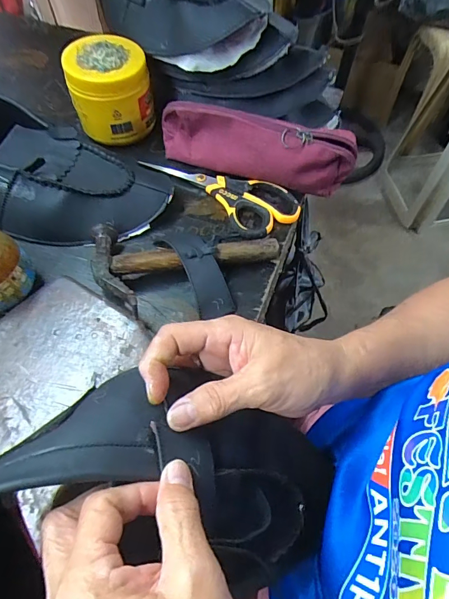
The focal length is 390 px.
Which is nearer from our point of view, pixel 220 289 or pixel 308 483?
pixel 308 483

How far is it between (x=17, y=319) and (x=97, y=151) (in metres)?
0.209

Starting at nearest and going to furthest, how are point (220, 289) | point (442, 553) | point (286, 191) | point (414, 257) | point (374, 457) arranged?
point (442, 553) → point (374, 457) → point (220, 289) → point (286, 191) → point (414, 257)

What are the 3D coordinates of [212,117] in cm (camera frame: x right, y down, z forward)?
(-1.3, -20.4, 43.4)

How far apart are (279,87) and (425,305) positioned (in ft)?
1.028

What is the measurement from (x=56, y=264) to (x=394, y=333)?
334mm

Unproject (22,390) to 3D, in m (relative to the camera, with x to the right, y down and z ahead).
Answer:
(-0.167, 0.075, 0.320)

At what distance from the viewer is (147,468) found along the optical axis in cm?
21.2

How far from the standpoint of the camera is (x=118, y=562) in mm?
168

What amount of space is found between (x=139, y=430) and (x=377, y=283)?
1.220 meters

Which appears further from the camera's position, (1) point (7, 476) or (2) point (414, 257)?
(2) point (414, 257)

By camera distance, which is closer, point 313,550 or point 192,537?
point 192,537

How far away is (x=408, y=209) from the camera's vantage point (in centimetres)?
130.3

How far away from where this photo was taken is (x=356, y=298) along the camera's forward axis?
1262 millimetres

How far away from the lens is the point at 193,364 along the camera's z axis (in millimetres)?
267

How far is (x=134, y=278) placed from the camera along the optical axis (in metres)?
0.398

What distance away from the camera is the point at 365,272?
4.302ft

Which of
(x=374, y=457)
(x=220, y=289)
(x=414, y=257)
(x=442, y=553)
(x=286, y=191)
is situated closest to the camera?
(x=442, y=553)

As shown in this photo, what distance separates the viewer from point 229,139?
439 millimetres

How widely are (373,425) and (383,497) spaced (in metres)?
0.053

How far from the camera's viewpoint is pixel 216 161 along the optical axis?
464 millimetres

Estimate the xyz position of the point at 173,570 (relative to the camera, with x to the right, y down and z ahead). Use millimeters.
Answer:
(-22, 116, 165)

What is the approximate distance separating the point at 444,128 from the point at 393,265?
605 mm
